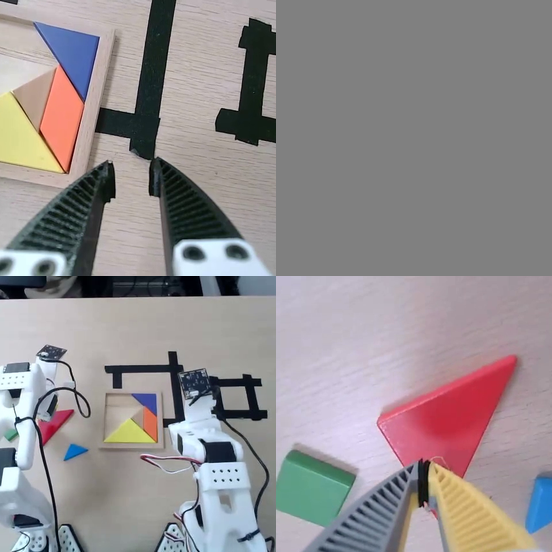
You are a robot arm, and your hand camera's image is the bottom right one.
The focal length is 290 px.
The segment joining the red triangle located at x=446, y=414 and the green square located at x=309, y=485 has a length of 0.08 metres.
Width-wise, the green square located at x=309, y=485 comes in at 0.03 metres.
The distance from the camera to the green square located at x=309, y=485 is 0.15 metres.
